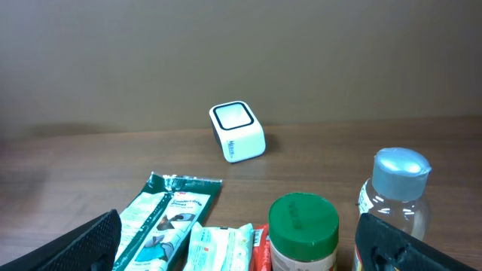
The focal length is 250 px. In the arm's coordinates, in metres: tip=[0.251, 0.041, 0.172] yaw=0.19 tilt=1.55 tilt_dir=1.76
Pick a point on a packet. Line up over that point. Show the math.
Packet: pixel (169, 206)
Going straight down, the gripper lands: below the image
Offset right in the image ≈ -0.131 m
Offset up in the image ≈ 0.221 m
Image right, in the arm's axes = (cos(yaw), sin(yaw)) = (cos(0.19), sin(0.19)) = (0.982, 0.189)
Image up, in the arm's axes = (-sin(yaw), cos(yaw)) = (-0.189, 0.982)
Move = offset right × image right + offset up × image up = -0.131 × (0.982, 0.189) + 0.221 × (-0.189, 0.982) = (-0.170, 0.192) m
Target = tip + move = (0.251, 0.041) + (-0.170, 0.192) = (0.081, 0.233) m
Length of the move = √((-0.170)² + 0.192²) = 0.256 m
Lined up to begin with (within 0.02 m)? 0.256 ≥ 0.02, so no
